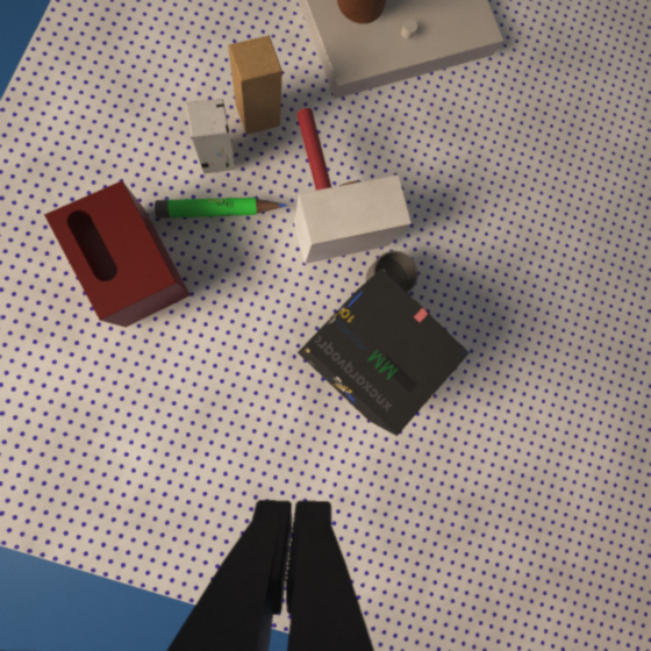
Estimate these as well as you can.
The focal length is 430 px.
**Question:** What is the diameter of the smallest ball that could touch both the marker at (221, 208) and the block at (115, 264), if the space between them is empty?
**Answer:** about 6 mm

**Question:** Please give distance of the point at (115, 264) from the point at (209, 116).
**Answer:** about 119 mm

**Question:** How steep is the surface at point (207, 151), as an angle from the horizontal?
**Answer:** about 90°

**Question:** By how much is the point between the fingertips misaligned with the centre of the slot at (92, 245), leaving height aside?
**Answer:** about 173 mm

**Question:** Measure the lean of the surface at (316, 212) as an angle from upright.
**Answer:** about 90°

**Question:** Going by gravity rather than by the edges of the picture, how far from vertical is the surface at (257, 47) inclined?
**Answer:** about 90°

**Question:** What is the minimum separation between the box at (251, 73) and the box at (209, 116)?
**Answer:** about 14 mm

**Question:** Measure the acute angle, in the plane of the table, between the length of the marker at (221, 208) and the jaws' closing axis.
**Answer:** about 5°

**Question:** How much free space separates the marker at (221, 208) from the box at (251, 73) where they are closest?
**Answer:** about 55 mm

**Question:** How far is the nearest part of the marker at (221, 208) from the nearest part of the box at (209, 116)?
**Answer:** about 23 mm

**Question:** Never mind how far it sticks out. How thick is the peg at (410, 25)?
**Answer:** about 11 mm

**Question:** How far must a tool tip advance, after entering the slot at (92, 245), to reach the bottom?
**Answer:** about 15 mm

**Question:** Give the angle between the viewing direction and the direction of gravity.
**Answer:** about 9°

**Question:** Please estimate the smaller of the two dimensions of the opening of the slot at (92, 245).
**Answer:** about 15 mm

